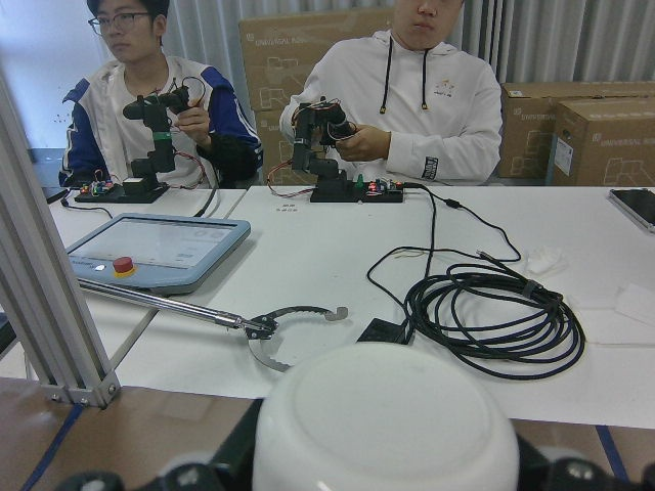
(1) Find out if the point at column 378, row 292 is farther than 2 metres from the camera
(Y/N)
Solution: N
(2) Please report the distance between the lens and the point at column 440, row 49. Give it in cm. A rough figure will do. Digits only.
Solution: 126
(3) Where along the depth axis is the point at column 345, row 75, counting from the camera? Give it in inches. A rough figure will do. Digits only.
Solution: 51
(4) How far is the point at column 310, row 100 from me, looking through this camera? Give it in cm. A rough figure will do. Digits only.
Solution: 136
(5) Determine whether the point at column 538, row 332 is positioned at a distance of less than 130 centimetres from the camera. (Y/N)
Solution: Y
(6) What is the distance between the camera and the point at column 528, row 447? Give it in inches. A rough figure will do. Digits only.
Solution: 5
